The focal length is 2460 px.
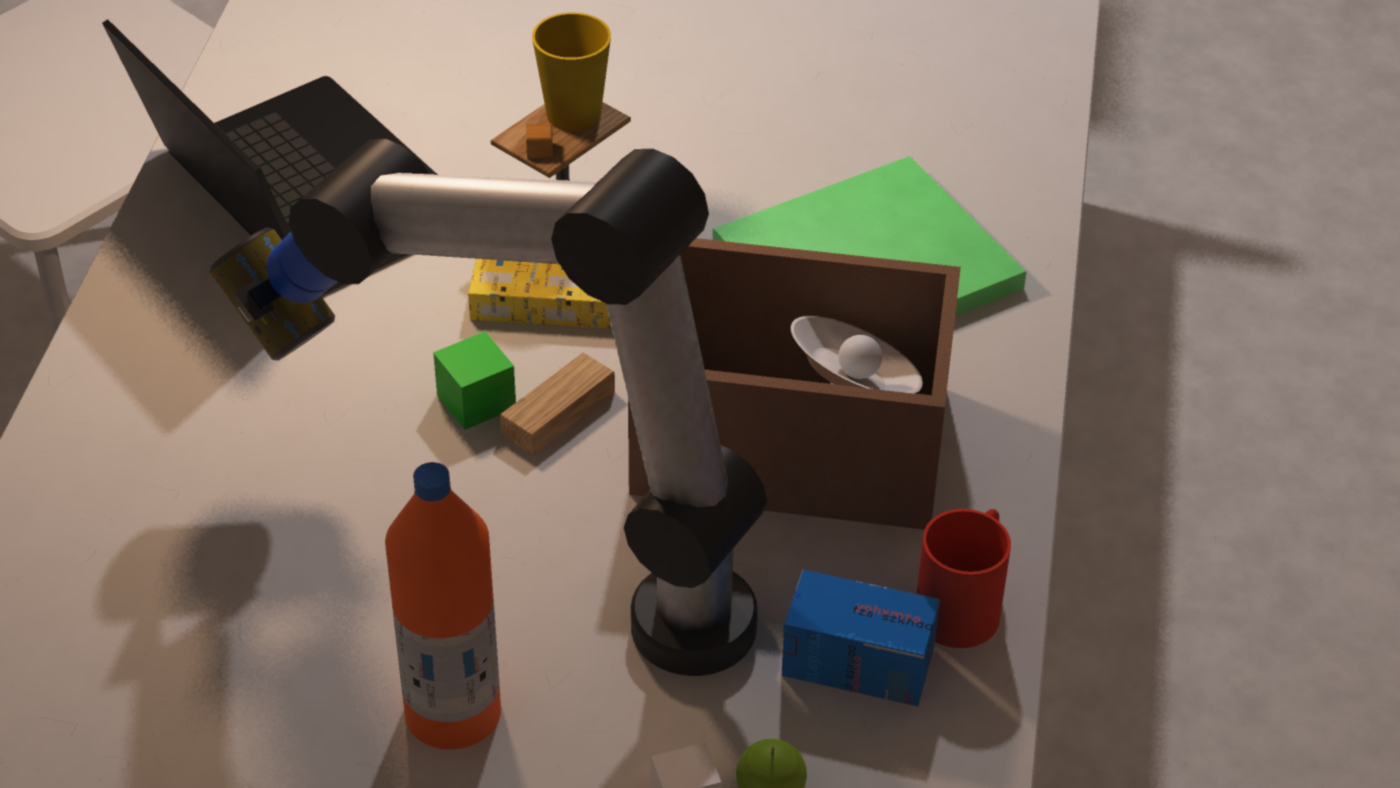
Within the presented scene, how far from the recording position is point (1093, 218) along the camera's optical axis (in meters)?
3.742

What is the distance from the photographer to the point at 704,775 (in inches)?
84.45

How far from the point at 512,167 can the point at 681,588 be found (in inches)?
29.45

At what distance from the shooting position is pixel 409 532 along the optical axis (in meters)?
2.044

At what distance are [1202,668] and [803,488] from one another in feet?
3.061

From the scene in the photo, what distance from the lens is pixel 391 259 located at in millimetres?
2676

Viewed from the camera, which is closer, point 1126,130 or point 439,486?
point 439,486

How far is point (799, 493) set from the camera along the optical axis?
2400 mm

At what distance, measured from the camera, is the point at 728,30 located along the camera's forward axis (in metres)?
2.994

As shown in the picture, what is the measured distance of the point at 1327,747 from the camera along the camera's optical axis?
302.7 centimetres

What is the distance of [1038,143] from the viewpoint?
284.5 centimetres

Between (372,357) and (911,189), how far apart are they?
632 mm

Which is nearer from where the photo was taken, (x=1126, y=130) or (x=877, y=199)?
(x=877, y=199)

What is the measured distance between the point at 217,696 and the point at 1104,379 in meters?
1.629

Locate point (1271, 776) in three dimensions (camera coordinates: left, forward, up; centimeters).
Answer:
(-69.6, 299.5, -46.6)

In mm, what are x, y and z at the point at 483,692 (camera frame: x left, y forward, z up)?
(192, 2177, -264)

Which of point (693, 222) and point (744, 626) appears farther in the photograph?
point (744, 626)
